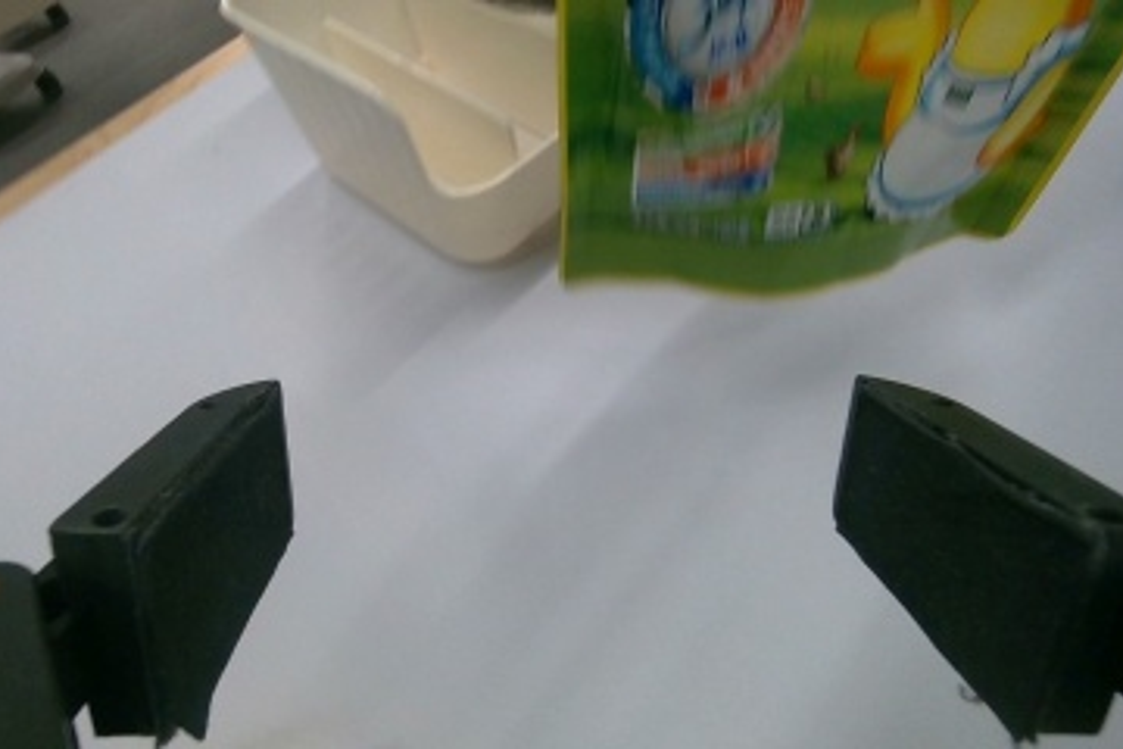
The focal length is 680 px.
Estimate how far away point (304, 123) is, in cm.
29.9
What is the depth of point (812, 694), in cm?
18.8
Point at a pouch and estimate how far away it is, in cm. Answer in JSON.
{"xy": [831, 141], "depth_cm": 17.4}
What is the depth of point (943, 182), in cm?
18.5
